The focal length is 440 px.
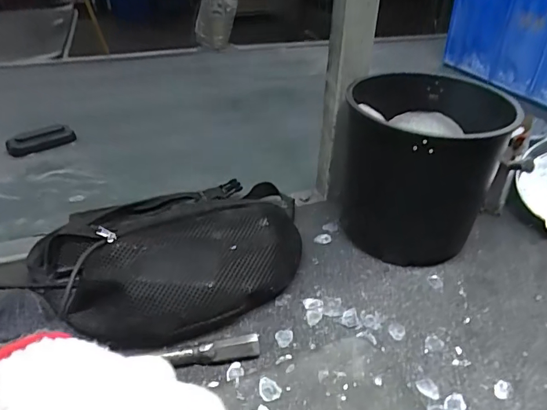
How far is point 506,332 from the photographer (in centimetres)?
45.0

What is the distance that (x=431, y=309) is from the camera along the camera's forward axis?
47.7 cm

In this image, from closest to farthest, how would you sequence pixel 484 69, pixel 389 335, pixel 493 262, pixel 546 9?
pixel 389 335 < pixel 493 262 < pixel 546 9 < pixel 484 69

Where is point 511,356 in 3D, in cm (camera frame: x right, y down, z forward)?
(22.9, 14.6, 42.6)

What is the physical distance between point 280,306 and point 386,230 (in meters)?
0.158

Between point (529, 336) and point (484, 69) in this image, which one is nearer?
point (529, 336)

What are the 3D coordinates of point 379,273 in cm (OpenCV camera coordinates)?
(12.5, 8.1, 52.5)

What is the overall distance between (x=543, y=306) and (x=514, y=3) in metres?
0.843

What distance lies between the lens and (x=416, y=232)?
517 millimetres

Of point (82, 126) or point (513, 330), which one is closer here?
point (513, 330)

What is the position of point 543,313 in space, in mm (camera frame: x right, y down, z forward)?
(288, 116, 473)

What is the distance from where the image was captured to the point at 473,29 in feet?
3.850

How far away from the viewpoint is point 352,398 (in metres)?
0.353

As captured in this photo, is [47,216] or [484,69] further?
[484,69]

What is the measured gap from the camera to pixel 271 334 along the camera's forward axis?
1.449 ft

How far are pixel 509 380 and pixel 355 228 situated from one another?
232mm

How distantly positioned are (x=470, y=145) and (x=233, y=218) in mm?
252

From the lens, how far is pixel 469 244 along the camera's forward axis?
0.568 metres

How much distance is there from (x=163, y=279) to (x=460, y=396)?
290 millimetres

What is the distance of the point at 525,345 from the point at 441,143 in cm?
21.7

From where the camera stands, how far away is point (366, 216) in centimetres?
53.6

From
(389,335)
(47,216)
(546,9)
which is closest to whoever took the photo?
(389,335)

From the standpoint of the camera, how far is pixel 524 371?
41.2 cm
